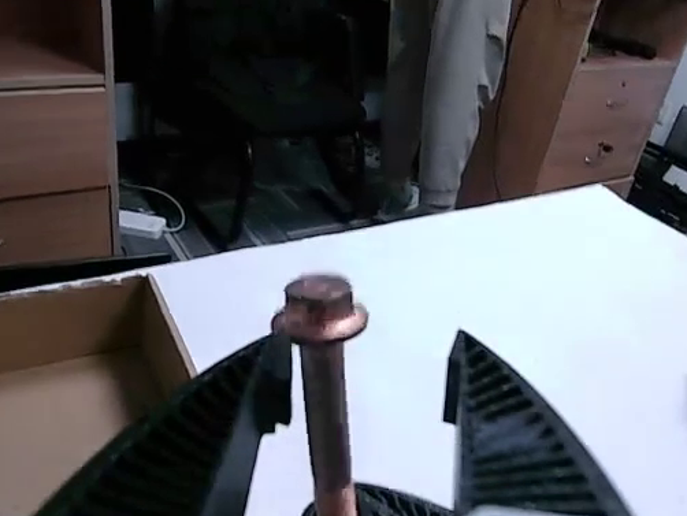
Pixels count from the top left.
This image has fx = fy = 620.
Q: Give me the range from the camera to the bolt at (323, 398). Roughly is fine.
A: around 119 millimeters
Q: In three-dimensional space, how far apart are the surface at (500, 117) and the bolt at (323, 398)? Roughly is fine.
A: around 1921 millimeters
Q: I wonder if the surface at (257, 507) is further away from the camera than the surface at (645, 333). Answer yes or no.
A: no
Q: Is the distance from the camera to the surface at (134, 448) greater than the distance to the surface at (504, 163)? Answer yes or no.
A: no
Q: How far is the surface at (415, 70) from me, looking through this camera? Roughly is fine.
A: around 1681 millimeters
